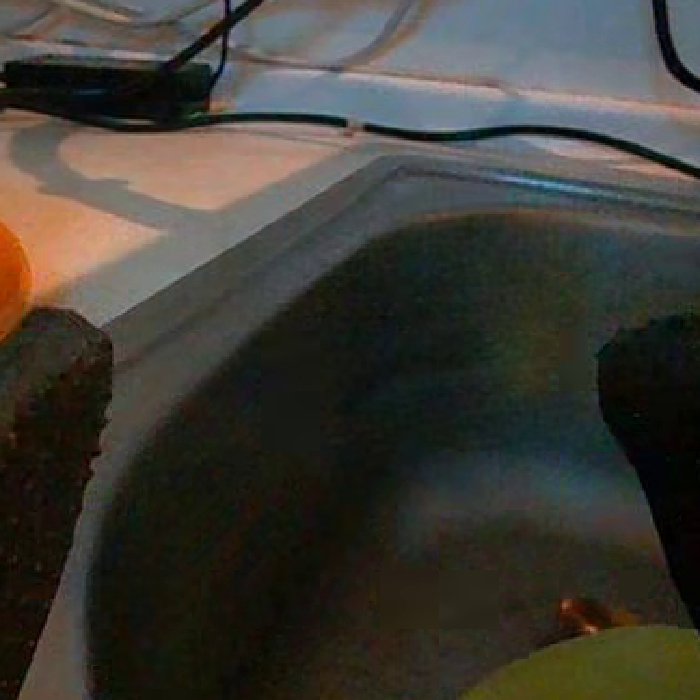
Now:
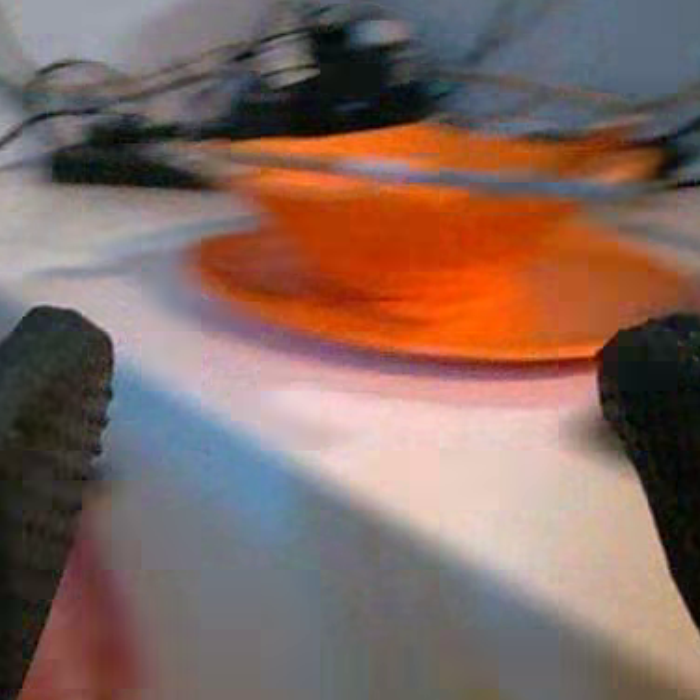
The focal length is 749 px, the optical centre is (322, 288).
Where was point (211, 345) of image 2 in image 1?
out of view
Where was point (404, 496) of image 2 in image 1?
out of view
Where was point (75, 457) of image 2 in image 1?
on the gripper
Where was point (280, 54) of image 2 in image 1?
out of view
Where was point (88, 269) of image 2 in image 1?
out of view
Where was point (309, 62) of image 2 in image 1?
out of view
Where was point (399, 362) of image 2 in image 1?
out of view
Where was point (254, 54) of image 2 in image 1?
out of view
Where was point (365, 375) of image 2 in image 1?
out of view
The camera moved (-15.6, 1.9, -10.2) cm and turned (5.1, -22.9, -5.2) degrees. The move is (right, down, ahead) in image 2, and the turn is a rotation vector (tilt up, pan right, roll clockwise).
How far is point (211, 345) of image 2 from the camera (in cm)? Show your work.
In image 1: out of view, so can't triangulate
Depth by eye ≈ 29.5 cm
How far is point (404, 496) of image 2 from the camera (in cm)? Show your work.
In image 1: out of view, so can't triangulate
Depth by eye ≈ 20.0 cm
